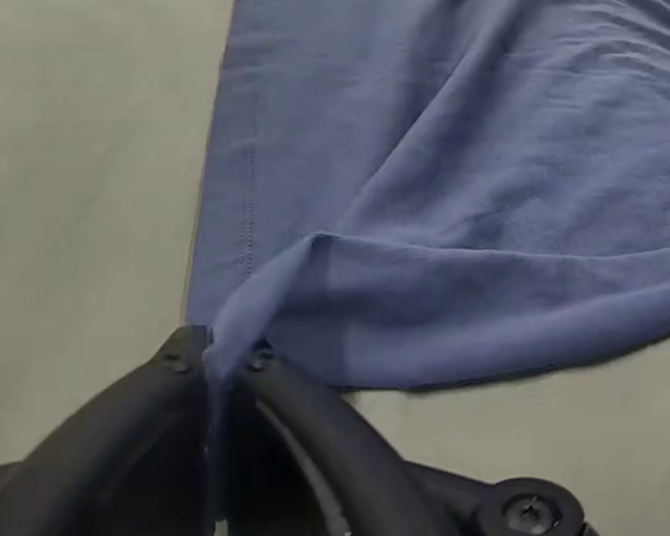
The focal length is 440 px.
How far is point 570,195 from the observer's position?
0.545 feet

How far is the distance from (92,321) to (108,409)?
0.215 ft

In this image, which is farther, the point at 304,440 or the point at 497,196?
the point at 497,196

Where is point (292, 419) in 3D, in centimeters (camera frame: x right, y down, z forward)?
(-0.7, 3.1, 8.9)

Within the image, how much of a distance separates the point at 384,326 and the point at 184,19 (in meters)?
0.25

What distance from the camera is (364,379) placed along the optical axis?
128mm

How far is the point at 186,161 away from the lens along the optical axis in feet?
0.58

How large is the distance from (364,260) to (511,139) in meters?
0.10

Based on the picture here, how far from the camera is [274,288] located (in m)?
0.13

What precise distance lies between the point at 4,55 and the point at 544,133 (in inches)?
13.59

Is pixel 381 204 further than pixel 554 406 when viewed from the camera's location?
Yes

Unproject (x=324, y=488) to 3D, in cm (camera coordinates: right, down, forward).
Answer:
(0.0, 4.2, 8.0)

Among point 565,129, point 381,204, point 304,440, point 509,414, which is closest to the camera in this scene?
point 304,440

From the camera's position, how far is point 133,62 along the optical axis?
0.22 m

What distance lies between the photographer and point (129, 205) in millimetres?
162

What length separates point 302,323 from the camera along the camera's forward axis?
0.13 metres

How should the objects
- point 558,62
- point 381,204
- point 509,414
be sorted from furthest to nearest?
point 558,62
point 381,204
point 509,414

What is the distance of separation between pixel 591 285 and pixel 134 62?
0.844 feet

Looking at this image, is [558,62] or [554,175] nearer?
[554,175]

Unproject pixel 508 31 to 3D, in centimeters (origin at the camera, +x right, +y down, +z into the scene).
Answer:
(11.1, -12.9, 23.0)

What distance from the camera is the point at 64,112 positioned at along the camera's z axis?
0.19 metres

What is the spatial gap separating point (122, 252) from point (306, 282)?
2.84 inches

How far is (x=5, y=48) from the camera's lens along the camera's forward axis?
233 mm
